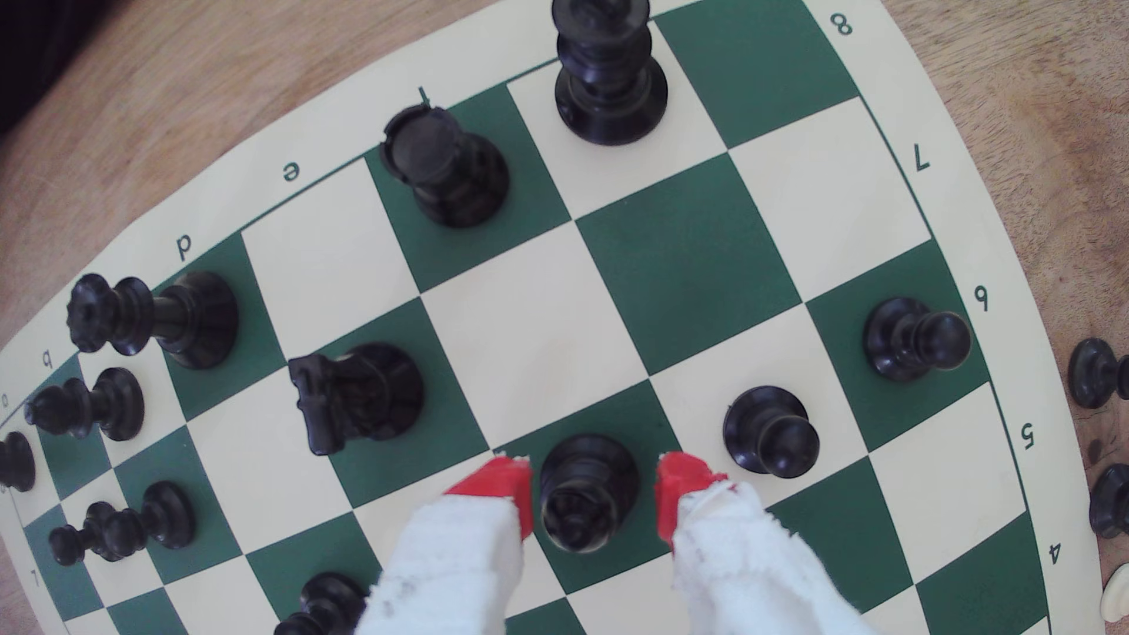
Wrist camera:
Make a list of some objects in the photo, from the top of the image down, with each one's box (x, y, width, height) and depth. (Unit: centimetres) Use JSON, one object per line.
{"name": "green and white chessboard", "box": [0, 0, 1103, 635], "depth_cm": 14.9}
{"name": "black chess pawn", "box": [552, 0, 116, 146], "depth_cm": 13.4}
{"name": "black chess pawn", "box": [379, 104, 130, 124], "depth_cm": 13.5}
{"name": "black chess pawn", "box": [67, 272, 171, 97], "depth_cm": 14.3}
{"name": "black chess pawn", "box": [863, 298, 109, 84], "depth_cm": 13.7}
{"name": "black chess pawn", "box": [1068, 338, 61, 71], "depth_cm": 13.7}
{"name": "black chess pawn", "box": [288, 343, 137, 112], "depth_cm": 13.6}
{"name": "black chess pawn", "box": [24, 367, 120, 74], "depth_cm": 14.8}
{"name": "black chess pawn", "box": [723, 386, 97, 93], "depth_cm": 12.4}
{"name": "black chess pawn", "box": [539, 434, 101, 119], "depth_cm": 12.1}
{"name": "black chess rook", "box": [48, 481, 148, 85], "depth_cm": 14.7}
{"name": "black chess pawn", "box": [104, 481, 92, 76], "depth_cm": 14.7}
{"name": "black chess pawn", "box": [48, 502, 73, 64], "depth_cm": 13.2}

